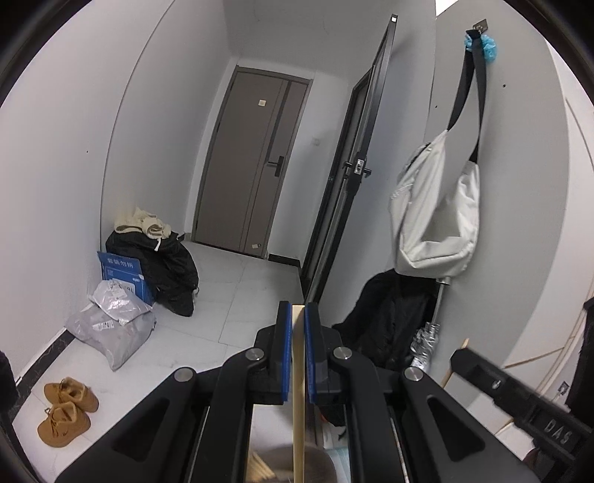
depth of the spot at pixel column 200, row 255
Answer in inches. Estimated at 82.2 in.
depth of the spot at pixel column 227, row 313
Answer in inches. Estimated at 53.9 in.
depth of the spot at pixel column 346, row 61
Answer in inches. Estimated at 70.9 in.
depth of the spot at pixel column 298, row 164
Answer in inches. Estimated at 86.1 in.
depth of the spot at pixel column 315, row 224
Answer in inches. Estimated at 86.9 in.
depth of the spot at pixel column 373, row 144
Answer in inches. Estimated at 36.2 in.
